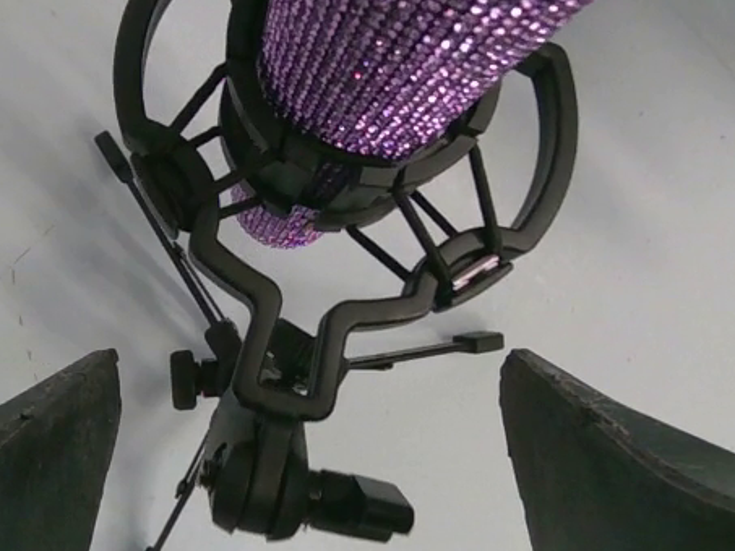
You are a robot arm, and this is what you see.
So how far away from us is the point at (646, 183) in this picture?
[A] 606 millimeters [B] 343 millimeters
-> [B]
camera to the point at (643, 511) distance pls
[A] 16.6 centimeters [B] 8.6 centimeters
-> [B]
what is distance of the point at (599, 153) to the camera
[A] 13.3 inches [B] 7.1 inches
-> [A]
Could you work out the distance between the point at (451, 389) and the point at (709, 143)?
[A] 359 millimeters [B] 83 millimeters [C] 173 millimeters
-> [C]
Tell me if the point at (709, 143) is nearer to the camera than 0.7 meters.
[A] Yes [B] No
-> [A]
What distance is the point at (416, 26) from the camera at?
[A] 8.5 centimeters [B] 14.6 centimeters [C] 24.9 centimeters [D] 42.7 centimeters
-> [A]
